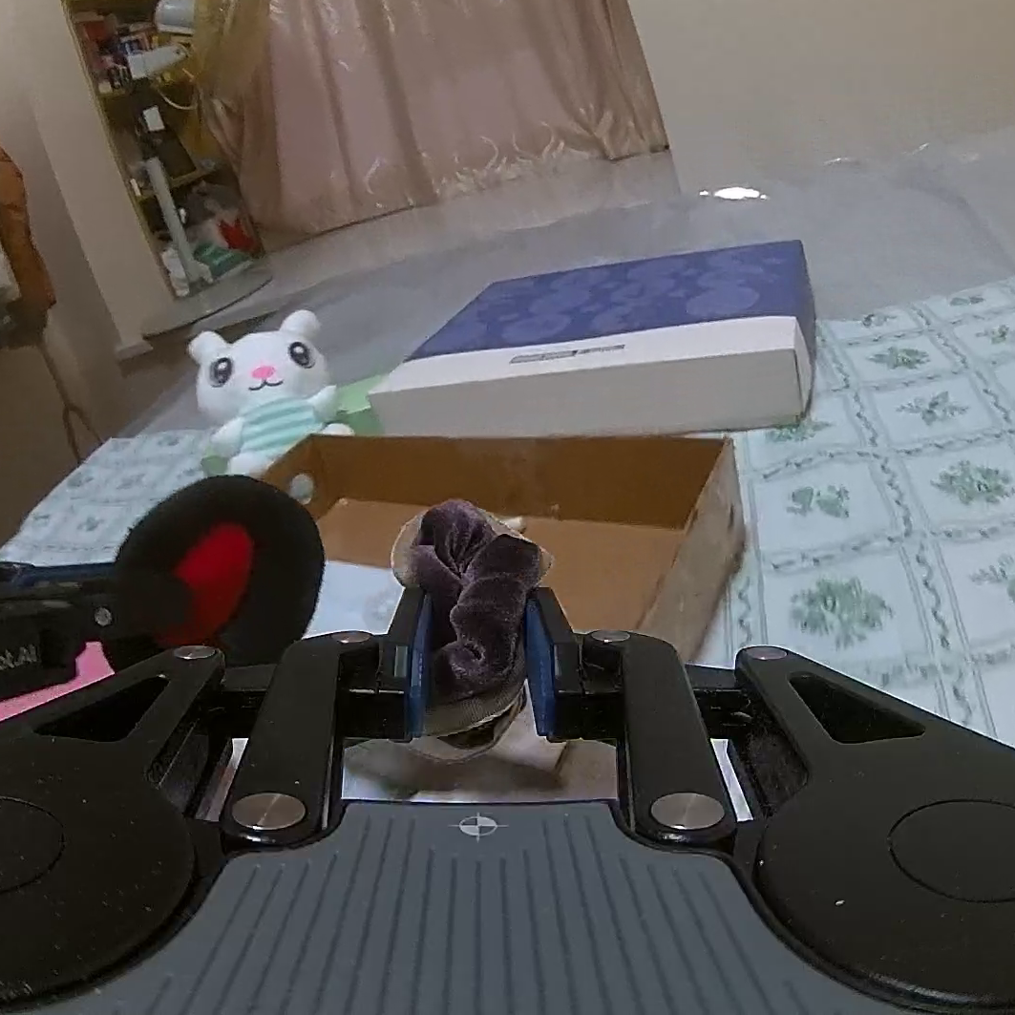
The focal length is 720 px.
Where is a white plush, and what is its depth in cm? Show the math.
Pixel: (268, 391)
Edge pixels: (201, 410), (331, 380)
Span in pixels = √((331 - 201)² + (410 - 380)²) = 133 px
True span ≈ 12.1 cm
Depth = focal length · true span / span in pixels = 720 · 12.1 / 133 = 65.5 cm
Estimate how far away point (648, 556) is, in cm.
40.0
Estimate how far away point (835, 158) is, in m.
1.119
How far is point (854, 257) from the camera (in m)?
0.695
